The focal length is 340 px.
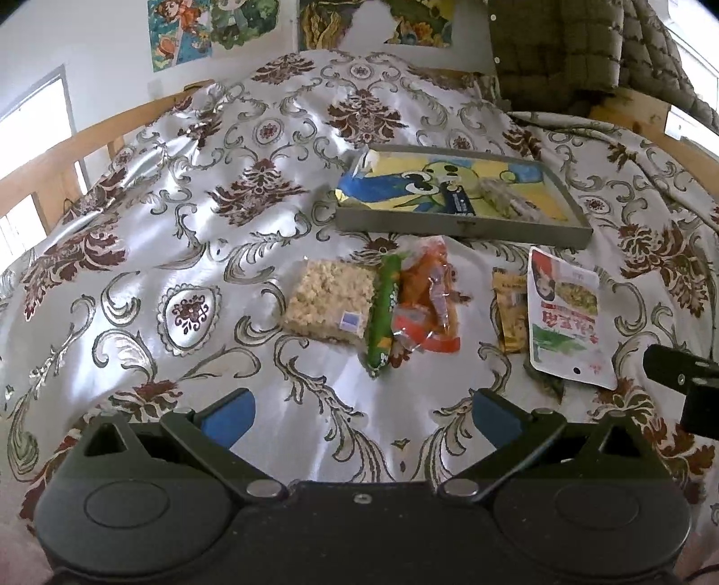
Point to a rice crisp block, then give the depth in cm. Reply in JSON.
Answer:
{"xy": [330, 298], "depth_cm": 30.7}

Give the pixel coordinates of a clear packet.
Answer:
(507, 199)

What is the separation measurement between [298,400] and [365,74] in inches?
29.64

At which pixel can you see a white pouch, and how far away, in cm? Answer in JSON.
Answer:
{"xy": [566, 316], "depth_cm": 28.7}

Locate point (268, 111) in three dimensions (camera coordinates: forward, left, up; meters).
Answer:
(0.595, 0.201, 0.416)

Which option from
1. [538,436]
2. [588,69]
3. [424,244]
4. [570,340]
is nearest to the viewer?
[538,436]

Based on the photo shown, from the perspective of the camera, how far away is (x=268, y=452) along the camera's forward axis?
0.201 metres

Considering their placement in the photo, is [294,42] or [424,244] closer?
[424,244]

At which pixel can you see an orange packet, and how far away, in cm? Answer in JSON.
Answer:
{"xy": [427, 302], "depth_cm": 30.8}

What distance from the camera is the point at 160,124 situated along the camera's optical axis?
582 millimetres

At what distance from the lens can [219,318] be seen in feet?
0.946

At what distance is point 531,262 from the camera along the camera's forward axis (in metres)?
0.325

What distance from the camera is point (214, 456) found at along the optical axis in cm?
6.9

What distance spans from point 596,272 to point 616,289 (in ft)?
0.118

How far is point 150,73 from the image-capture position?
82.0 centimetres

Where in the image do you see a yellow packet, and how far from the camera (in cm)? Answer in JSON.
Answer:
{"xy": [509, 310], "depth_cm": 31.6}

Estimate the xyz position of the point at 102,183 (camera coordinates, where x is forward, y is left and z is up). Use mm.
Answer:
(413, 447, 218)

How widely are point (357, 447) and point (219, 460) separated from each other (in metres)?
0.161

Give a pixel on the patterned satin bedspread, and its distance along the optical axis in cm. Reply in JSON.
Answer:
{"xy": [180, 233], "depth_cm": 37.4}

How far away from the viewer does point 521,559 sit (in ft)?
0.126

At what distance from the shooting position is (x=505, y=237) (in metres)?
0.405

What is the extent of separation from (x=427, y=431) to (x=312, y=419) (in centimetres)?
8.1

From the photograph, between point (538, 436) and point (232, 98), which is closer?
point (538, 436)
